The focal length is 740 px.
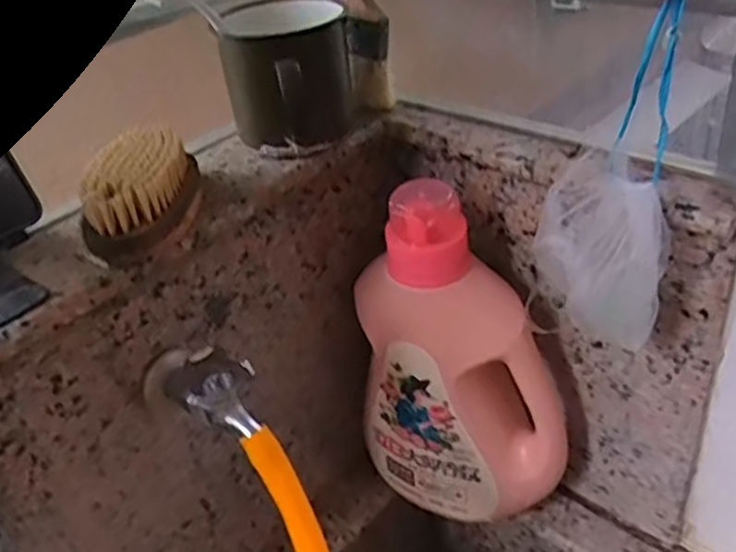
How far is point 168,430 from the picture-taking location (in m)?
0.52

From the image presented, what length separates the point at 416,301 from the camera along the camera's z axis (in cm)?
54.8

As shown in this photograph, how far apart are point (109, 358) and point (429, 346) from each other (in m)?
0.23

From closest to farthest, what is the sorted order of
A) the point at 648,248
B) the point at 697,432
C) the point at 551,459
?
the point at 648,248
the point at 697,432
the point at 551,459

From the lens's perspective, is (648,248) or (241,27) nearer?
(648,248)

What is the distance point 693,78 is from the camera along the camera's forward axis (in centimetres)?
45.3

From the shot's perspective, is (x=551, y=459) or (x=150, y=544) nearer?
(x=150, y=544)

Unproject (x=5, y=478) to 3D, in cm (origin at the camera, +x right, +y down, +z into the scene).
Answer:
(-21.4, 11.9, 43.7)

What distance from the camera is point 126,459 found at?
50.2 cm

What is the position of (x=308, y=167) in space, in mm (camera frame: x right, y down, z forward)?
(-43, -79, 540)

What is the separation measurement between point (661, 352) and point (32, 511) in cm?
43.0

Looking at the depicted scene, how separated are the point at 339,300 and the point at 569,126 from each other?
23.1 centimetres

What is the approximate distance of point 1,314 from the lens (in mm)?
414

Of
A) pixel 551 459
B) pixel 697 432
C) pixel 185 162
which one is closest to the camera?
pixel 185 162

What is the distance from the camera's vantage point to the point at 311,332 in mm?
610

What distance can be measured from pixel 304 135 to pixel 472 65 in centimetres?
15.3

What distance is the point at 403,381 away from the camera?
58.9cm

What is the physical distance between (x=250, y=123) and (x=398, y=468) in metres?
0.33

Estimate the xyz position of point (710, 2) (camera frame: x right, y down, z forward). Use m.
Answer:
(0.193, -0.154, 0.417)

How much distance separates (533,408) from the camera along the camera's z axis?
590 mm

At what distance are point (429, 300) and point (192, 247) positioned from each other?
175 millimetres

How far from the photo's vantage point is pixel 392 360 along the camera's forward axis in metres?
0.58
